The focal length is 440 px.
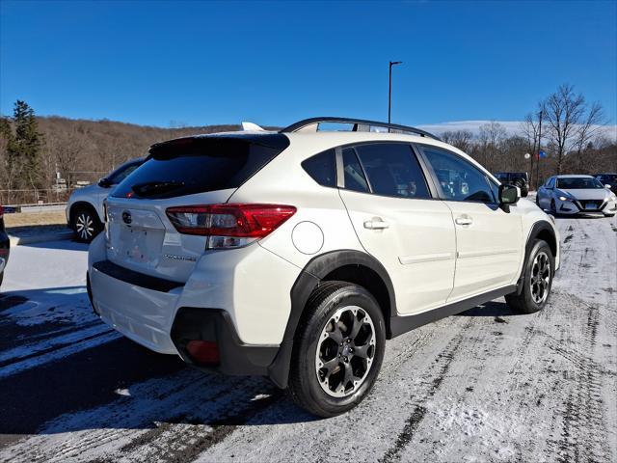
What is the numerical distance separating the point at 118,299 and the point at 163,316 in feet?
1.66

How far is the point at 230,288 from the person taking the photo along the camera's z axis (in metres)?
2.16

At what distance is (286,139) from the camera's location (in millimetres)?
2691

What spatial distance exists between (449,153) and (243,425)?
8.83 ft

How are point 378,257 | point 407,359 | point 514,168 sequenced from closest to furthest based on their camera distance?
1. point 378,257
2. point 407,359
3. point 514,168

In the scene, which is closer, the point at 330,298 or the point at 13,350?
the point at 330,298

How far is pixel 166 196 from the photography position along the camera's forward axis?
99.2 inches

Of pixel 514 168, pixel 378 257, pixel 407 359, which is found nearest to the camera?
pixel 378 257

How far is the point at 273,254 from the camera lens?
226cm

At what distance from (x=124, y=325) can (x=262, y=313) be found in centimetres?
97

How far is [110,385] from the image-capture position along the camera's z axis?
3033 mm

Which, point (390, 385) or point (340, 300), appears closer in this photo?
point (340, 300)

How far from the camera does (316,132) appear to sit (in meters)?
2.89

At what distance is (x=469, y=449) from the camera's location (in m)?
2.31

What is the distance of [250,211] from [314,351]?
85 cm

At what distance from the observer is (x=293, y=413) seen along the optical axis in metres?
2.69

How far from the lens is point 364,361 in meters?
2.74

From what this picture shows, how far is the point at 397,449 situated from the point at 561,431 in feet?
3.18

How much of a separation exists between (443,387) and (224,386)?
1503mm

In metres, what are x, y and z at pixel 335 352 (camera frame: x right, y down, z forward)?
(0.16, 0.71, 2.59)

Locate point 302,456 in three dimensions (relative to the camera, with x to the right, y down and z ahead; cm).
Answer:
(-3, 115, 226)

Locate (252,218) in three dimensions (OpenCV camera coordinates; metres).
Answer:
(-0.29, -0.07, 2.26)

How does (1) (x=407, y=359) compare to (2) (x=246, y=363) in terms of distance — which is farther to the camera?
(1) (x=407, y=359)
